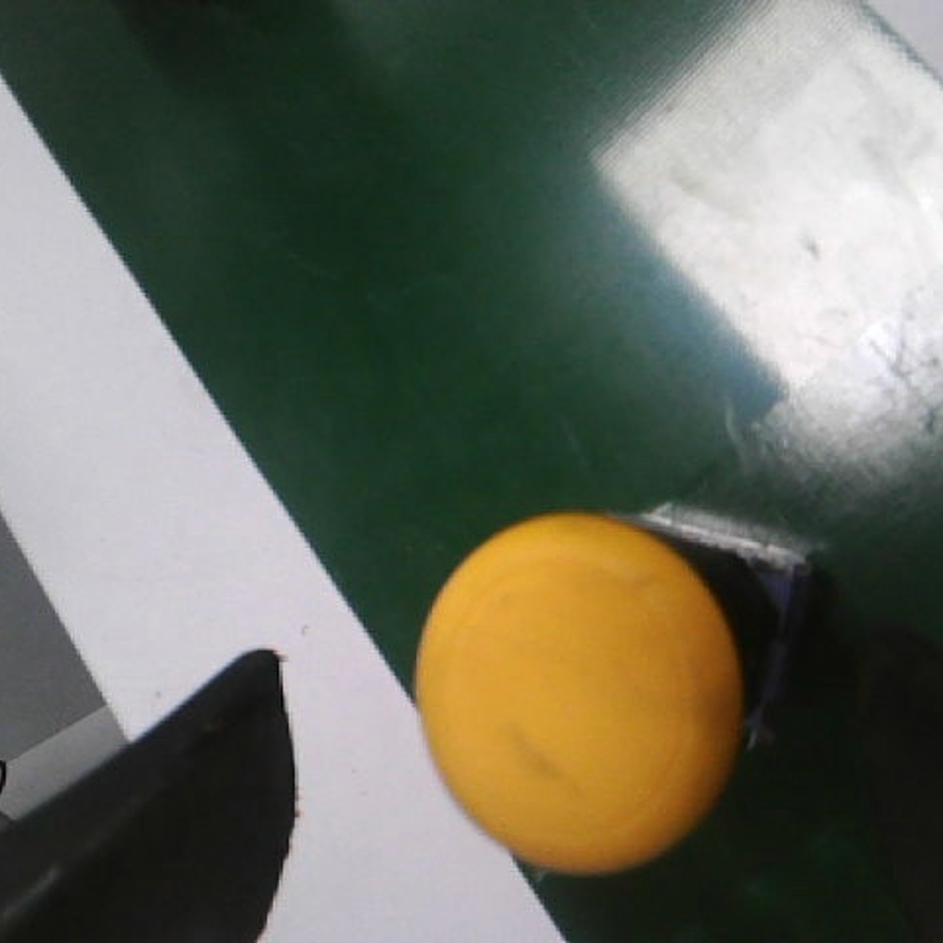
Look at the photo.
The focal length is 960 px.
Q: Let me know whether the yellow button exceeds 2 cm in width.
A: yes
